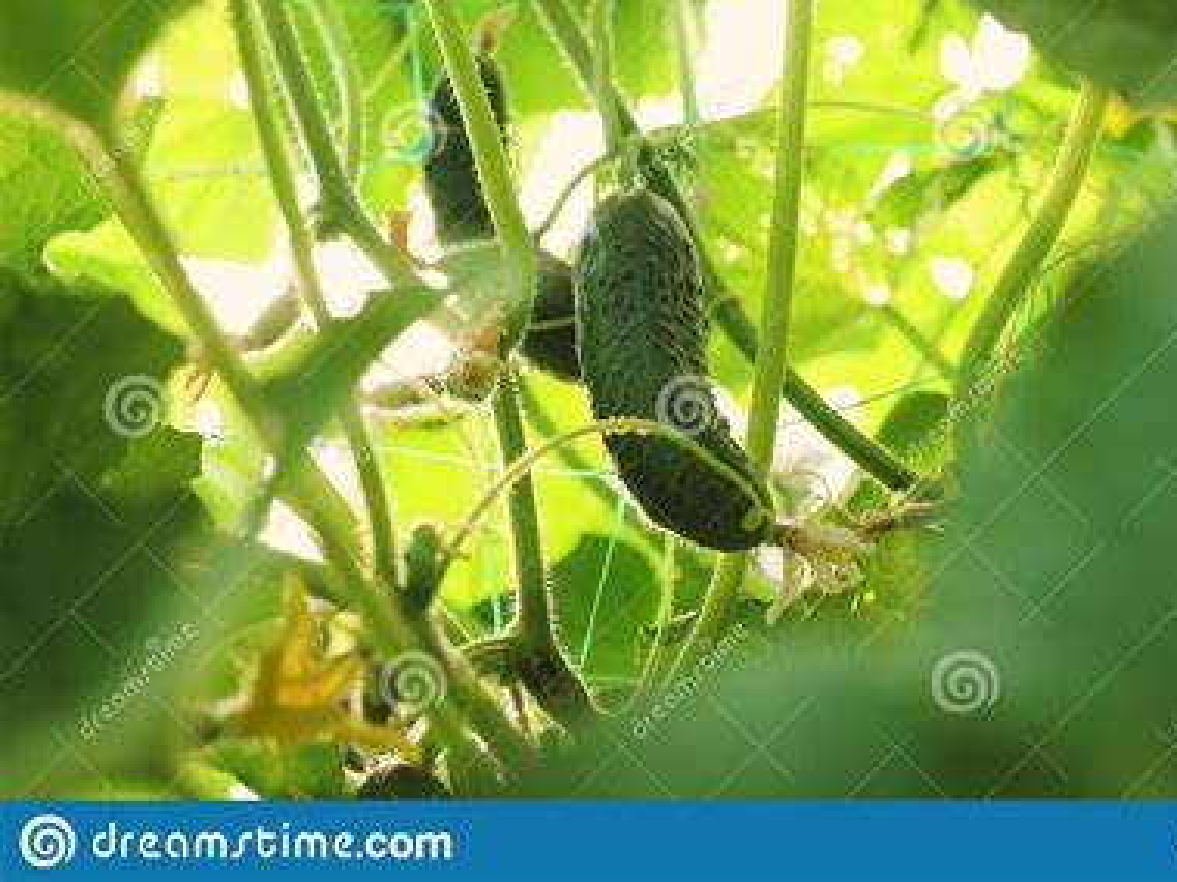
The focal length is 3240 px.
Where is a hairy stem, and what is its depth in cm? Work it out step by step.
Pixel: (305, 473)
Endpoints: (88, 150), (510, 765)
Size in pixels = √((510 - 88)² + (765 - 150)²) = 746 px
Physical size ≈ 19.6 cm
Distance = focal length · physical size / size in pixels = 3240 · 19.6 / 746 = 85.1 cm
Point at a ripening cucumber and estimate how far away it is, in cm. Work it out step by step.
Pixel: (659, 374)
Endpoints: (607, 200), (712, 548)
Size in pixels = √((712 - 607)² + (548 - 200)²) = 363 px
Physical size ≈ 9.5 cm
Distance = focal length · physical size / size in pixels = 3240 · 9.5 / 363 = 84.8 cm
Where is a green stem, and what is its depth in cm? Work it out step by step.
Pixel: (1029, 250)
Endpoints: (954, 448), (1100, 88)
Size in pixels = √((1100 - 954)² + (448 - 88)²) = 388 px
Physical size ≈ 11.1 cm
Distance = focal length · physical size / size in pixels = 3240 · 11.1 / 388 = 92.7 cm
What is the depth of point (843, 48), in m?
1.056
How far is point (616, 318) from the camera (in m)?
0.851
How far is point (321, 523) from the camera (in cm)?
85.0
